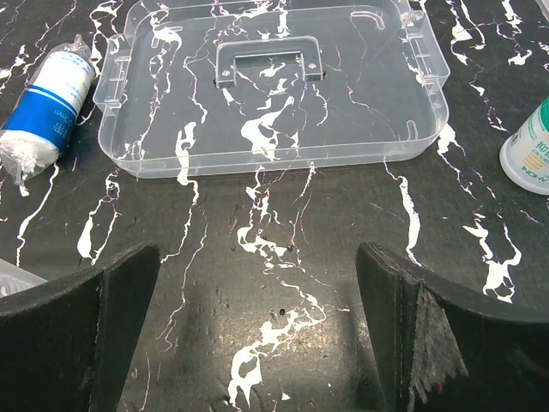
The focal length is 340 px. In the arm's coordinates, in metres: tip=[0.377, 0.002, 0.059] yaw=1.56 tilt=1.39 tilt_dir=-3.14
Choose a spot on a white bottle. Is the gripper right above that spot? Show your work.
White bottle: at (532, 147)
Spot straight below the gripper: (265, 278)
Gap right in the image: about 0.152 m
Gap up in the image: about 0.062 m
Image right, in the arm's axes = (cos(yaw), sin(yaw)) = (cos(1.56), sin(1.56)) = (0.011, 1.000)
Image up, in the arm's axes = (-sin(yaw), cos(yaw)) = (-1.000, 0.011)
Move = gap right * image right + gap up * image up = 0.152 * (0.011, 1.000) + 0.062 * (-1.000, 0.011) = (-0.060, 0.153) m
Target = tip + move = (0.377, 0.002) + (-0.060, 0.153) = (0.317, 0.155) m
Length of the move = sqrt((-0.060)^2 + 0.153^2) = 0.164 m
Lined up (within 0.02 m)? 0.164 >= 0.02, so no
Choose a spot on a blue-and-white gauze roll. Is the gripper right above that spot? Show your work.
Blue-and-white gauze roll: at (46, 108)
Spot straight below the gripper: (265, 278)
Gap right in the image: about -0.142 m
Gap up in the image: about 0.109 m
Image right, in the arm's axes = (cos(yaw), sin(yaw)) = (cos(1.56), sin(1.56)) = (0.011, 1.000)
Image up, in the arm's axes = (-sin(yaw), cos(yaw)) = (-1.000, 0.011)
Move = gap right * image right + gap up * image up = -0.142 * (0.011, 1.000) + 0.109 * (-1.000, 0.011) = (-0.111, -0.141) m
Target = tip + move = (0.377, 0.002) + (-0.111, -0.141) = (0.266, -0.139) m
Length of the move = sqrt((-0.111)^2 + (-0.141)^2) = 0.179 m
Lined up (within 0.02 m)? 0.179 >= 0.02, so no
